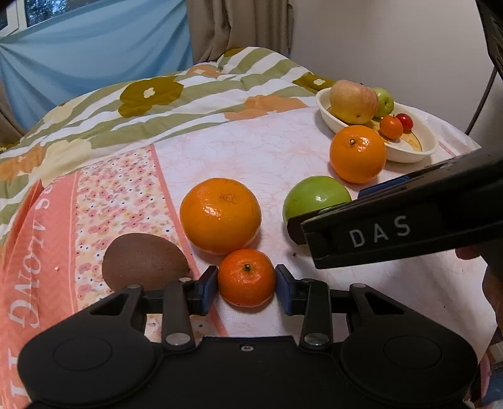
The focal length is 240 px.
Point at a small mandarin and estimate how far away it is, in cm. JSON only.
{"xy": [247, 277], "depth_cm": 13.2}
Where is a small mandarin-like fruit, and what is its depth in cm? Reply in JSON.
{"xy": [390, 126], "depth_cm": 26.8}
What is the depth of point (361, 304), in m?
0.080
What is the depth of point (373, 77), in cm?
85.8
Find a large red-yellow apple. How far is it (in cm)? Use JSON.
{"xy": [354, 101], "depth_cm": 26.2}
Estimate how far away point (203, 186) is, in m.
0.163
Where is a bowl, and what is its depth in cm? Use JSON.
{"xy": [412, 153], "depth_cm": 21.7}
